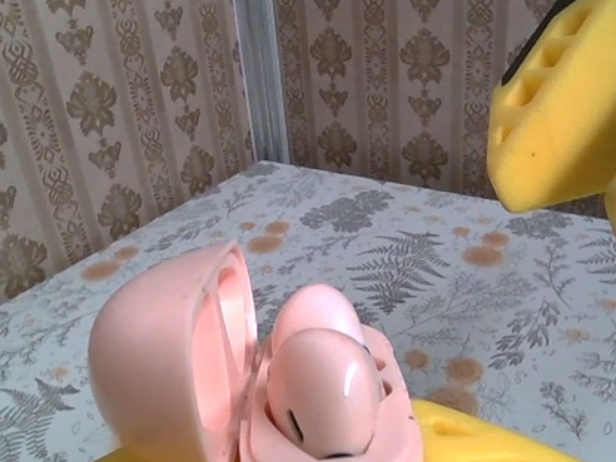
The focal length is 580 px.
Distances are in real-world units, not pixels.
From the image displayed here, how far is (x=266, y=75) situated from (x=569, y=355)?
595 mm

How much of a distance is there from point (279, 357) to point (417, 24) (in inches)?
28.53

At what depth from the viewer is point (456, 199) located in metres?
0.719

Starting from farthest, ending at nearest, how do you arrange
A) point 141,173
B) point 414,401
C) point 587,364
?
1. point 141,173
2. point 587,364
3. point 414,401

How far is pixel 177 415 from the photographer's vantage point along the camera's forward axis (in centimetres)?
5.9

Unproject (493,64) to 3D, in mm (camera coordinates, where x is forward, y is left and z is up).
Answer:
(690, -225, 202)

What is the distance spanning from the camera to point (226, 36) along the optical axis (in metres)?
0.824

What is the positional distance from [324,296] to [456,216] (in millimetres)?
618

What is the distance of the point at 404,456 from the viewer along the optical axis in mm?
59

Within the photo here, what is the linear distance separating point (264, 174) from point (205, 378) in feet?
2.600

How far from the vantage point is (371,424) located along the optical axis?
0.203 ft

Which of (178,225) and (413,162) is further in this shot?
(413,162)

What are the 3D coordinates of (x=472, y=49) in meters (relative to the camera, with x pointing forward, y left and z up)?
(0.696, -0.201, 0.222)

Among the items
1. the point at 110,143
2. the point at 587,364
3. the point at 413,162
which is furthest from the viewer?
the point at 413,162

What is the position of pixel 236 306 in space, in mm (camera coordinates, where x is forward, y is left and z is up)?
(86, 10, -11)

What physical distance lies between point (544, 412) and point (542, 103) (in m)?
0.324

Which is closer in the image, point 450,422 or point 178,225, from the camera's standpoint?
point 450,422

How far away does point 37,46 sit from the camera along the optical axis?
0.595 meters

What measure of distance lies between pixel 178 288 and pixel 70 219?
65.0 centimetres

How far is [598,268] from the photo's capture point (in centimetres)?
55.5

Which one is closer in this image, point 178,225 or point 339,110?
point 178,225

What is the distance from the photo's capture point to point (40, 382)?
48.4 cm

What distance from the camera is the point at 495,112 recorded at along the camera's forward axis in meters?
0.160
